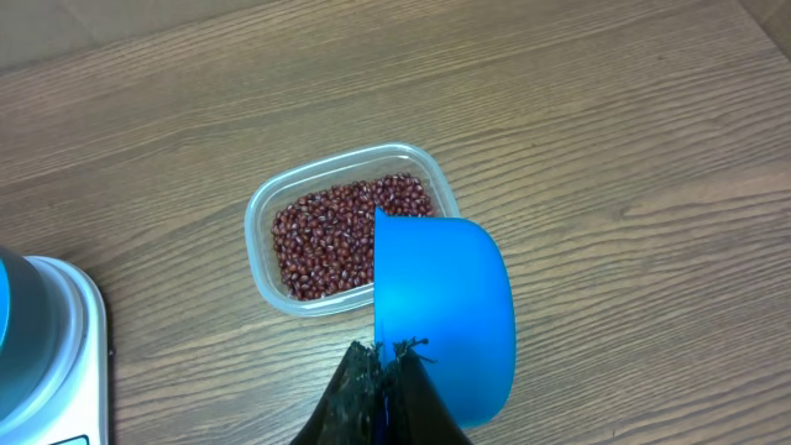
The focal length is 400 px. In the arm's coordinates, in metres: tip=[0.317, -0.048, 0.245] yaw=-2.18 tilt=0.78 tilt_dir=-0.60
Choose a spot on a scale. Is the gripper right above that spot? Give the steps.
Scale: pixel (62, 415)
Spot straight below the gripper: (397, 369)
Gap right in the image ≈ -0.258 m
Gap up in the image ≈ -0.035 m
Image right, in the arm's axes = (cos(yaw), sin(yaw)) = (cos(-2.18), sin(-2.18)) = (-0.572, -0.820)
Image up, in the arm's axes = (-sin(yaw), cos(yaw)) = (0.820, -0.572)
Move = gap right * image right + gap up * image up = -0.258 * (-0.572, -0.820) + (-0.035) * (0.820, -0.572) = (0.119, 0.232) m
Target = tip + move = (0.317, -0.048) + (0.119, 0.232) = (0.436, 0.184) m
Length of the move = sqrt(0.119^2 + 0.232^2) = 0.261 m
Lined up (within 0.02 m)? 0.261 >= 0.02, so no
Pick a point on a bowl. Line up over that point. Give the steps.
Bowl: pixel (368, 162)
Spot straight below the gripper: (397, 369)
Gap right in the image ≈ -0.022 m
Gap up in the image ≈ 0.159 m
Image right, in the arm's axes = (cos(yaw), sin(yaw)) = (cos(-2.18), sin(-2.18)) = (-0.572, -0.820)
Image up, in the arm's axes = (-sin(yaw), cos(yaw)) = (0.820, -0.572)
Move = gap right * image right + gap up * image up = -0.022 * (-0.572, -0.820) + 0.159 * (0.820, -0.572) = (0.143, -0.073) m
Target = tip + move = (0.317, -0.048) + (0.143, -0.073) = (0.460, -0.121) m
Length of the move = sqrt(0.143^2 + (-0.073)^2) = 0.161 m
Lined up before moving (within 0.02 m)? 0.161 >= 0.02, so no
